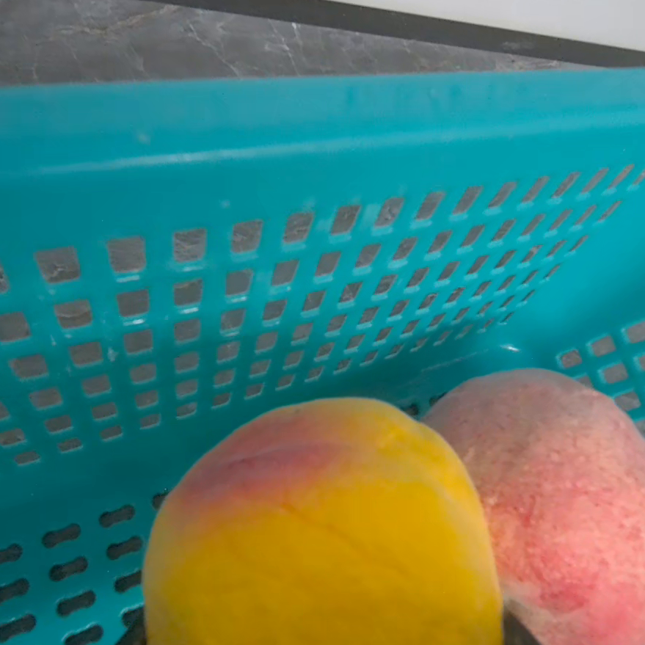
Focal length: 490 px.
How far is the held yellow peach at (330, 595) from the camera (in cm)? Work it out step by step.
Physical size ~ 5.9 cm
Edge pixels: (144, 595), (503, 595)
Apparent size = 503 - 144 = 359 px
Distance = focal length * physical size / apparent size = 490 * 5.9 / 359 = 8.1 cm
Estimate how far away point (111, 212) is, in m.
0.07
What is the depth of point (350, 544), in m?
0.07
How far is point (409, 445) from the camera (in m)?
0.09
